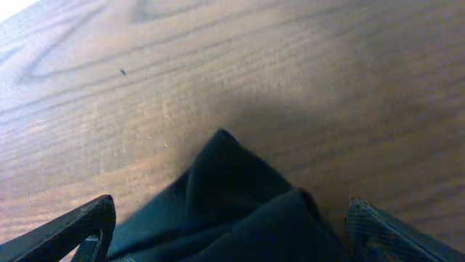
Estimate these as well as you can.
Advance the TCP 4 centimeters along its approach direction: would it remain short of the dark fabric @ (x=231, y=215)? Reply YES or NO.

NO

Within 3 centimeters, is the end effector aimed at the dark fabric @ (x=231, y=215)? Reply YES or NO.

YES

